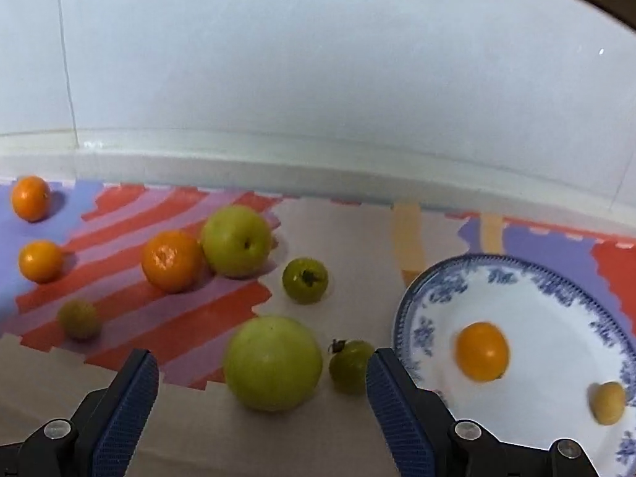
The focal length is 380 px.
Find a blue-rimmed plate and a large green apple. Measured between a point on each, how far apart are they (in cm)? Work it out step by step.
Blue-rimmed plate: at (565, 301), depth ~ 23.6 cm
Large green apple: at (271, 363), depth ~ 16.8 cm
Gap in the image plane ~ 24.3 cm
Depth gap = 23.6 - 16.8 = 6.8 cm
Straight-line distance = sqrt(gap in the image plane**2 + depth gap**2) = sqrt(24.3**2 + 6.8**2) = 25.2 cm
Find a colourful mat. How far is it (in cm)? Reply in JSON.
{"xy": [318, 473], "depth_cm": 15.8}
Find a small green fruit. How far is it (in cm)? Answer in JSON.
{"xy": [350, 366], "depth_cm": 18.7}
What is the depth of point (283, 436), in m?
0.17
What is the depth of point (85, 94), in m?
0.31
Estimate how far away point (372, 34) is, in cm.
25.3
